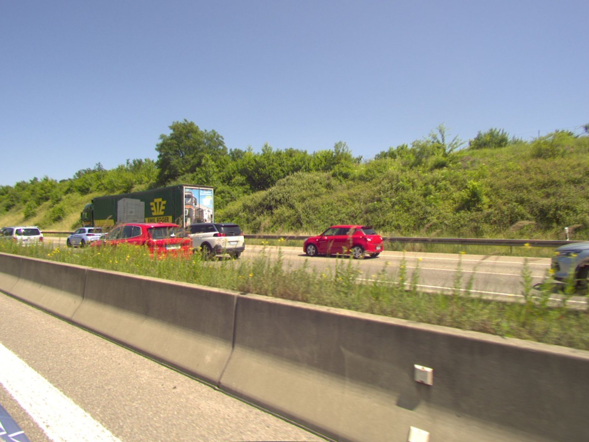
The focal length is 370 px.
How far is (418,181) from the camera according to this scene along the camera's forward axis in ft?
92.3

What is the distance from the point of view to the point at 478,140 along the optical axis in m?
36.1

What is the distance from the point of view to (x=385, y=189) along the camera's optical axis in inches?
1116

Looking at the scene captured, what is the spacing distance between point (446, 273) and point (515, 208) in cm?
1280

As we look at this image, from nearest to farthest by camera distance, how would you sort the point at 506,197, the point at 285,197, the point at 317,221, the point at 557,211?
the point at 557,211, the point at 506,197, the point at 317,221, the point at 285,197

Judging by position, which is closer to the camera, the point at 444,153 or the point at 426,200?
the point at 426,200

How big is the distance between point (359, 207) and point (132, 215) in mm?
17537

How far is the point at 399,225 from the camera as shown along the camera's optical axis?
2531 cm

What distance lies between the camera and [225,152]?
179ft

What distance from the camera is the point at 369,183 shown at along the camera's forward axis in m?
32.8

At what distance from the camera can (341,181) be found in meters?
35.0

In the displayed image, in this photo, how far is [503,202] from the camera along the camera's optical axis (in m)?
23.1

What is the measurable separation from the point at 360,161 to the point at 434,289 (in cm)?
3252

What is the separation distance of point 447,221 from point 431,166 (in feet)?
35.8

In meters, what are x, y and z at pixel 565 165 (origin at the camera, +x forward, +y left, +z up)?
(24.13, -17.15, 3.41)

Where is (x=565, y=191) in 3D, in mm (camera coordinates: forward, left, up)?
(20719, -14737, 1562)

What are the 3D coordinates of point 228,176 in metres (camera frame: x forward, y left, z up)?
(44.26, 8.05, 5.25)

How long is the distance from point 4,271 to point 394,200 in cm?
2425

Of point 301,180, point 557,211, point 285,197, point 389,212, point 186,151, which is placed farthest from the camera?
point 186,151

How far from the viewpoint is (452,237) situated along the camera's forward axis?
22.2 m

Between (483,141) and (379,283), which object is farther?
(483,141)

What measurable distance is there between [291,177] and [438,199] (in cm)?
1689

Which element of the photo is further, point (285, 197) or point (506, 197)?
point (285, 197)
